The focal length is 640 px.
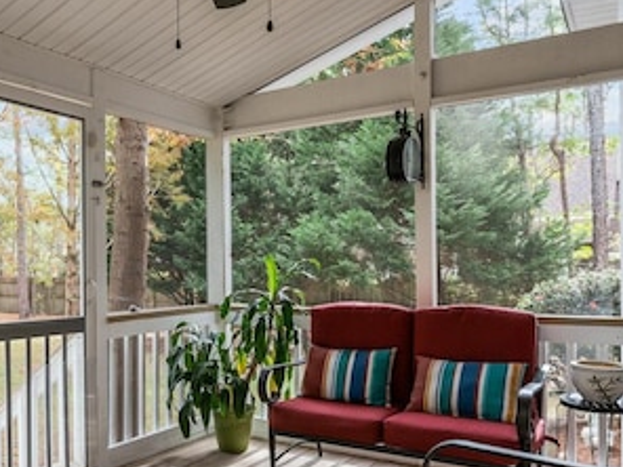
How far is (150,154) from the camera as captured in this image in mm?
6528

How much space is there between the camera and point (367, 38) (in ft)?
15.0

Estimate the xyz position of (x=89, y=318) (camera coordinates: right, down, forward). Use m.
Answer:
(-1.39, 0.53, 3.79)

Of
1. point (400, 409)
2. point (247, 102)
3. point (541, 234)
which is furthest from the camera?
point (541, 234)

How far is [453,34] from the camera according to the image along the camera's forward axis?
5768 mm

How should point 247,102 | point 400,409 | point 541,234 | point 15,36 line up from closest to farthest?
point 15,36
point 400,409
point 247,102
point 541,234

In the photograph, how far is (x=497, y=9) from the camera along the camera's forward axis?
7030 mm

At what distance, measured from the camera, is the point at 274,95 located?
4757 mm

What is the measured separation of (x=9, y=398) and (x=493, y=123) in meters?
6.28

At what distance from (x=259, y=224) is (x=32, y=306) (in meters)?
4.82

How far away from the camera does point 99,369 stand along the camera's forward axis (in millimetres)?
3845

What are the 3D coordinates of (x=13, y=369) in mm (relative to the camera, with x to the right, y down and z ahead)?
(-1711, 783, 3416)

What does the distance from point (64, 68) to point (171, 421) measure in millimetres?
2592

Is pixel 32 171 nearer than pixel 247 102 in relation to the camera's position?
Yes

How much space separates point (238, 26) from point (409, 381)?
2.41 metres

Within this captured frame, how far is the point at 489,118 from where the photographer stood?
795 centimetres

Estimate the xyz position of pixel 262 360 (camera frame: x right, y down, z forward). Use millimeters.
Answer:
(-348, 840, 4220)

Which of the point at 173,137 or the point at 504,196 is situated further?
the point at 504,196

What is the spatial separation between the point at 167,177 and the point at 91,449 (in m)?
3.57

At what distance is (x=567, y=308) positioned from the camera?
7703 millimetres

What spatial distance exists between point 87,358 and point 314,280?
4596 millimetres

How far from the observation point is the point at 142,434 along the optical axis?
4295 mm

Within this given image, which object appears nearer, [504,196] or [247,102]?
[247,102]
